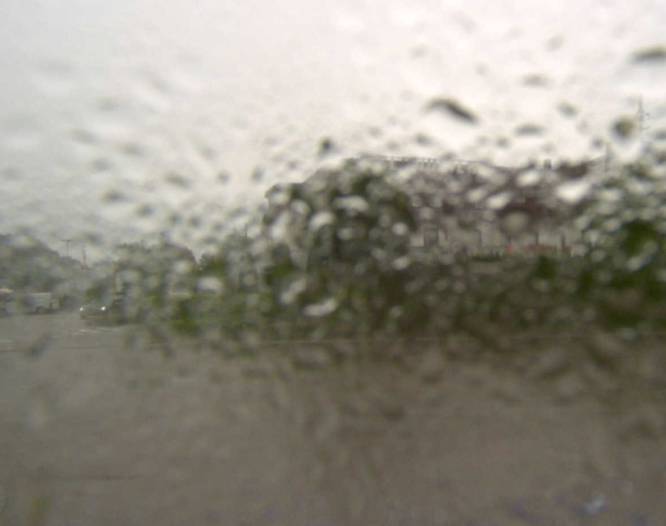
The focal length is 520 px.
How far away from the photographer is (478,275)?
697 inches

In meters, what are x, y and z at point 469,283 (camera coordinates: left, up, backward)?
(-4.93, -0.74, -17.71)

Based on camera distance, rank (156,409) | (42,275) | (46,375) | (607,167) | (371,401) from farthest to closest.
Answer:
(607,167) → (42,275) → (46,375) → (156,409) → (371,401)

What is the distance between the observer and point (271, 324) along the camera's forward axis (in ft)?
72.5

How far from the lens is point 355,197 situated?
879 inches

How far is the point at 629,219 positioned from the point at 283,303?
14.2 meters

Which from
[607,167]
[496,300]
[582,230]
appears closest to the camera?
[496,300]

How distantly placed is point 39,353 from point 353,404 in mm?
14860

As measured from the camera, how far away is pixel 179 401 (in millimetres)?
9062

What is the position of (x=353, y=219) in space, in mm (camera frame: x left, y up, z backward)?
(-1115, 1831, -22464)

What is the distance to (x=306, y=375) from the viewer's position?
11.0m

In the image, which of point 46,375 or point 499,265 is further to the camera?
point 499,265

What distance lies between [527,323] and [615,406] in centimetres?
1102

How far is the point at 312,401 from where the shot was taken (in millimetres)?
8254

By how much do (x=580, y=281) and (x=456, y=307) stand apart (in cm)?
444

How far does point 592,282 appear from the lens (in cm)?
1679

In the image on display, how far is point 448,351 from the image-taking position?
17703 mm

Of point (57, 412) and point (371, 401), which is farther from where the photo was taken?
point (57, 412)

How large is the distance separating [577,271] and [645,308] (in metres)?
2.64

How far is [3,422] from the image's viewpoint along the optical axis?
27.5 ft

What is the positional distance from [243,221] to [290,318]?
2233cm

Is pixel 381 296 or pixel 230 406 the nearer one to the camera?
pixel 230 406

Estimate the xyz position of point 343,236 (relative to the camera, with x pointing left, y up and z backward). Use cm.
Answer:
(-67, 112, -2246)
